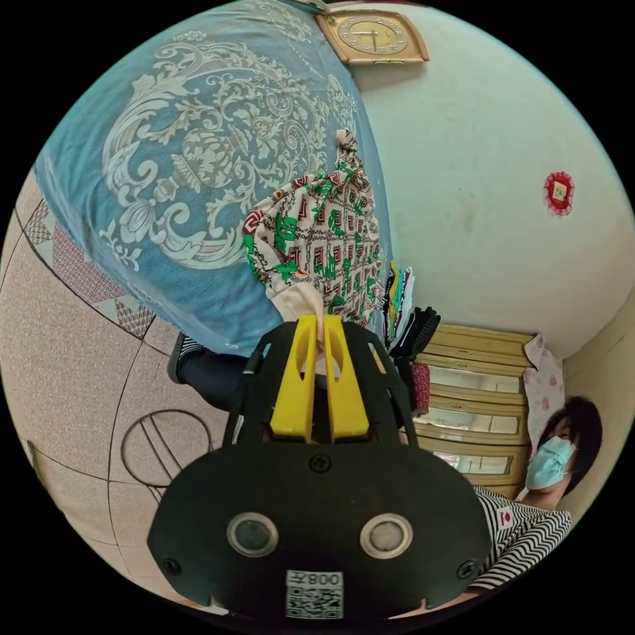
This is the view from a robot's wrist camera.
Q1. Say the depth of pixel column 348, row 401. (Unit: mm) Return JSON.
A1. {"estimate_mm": 71}

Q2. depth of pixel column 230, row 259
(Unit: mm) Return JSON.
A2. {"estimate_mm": 189}

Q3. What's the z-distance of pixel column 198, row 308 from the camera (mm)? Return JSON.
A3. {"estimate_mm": 197}

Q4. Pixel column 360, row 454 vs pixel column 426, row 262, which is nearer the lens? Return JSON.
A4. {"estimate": "pixel column 360, row 454"}

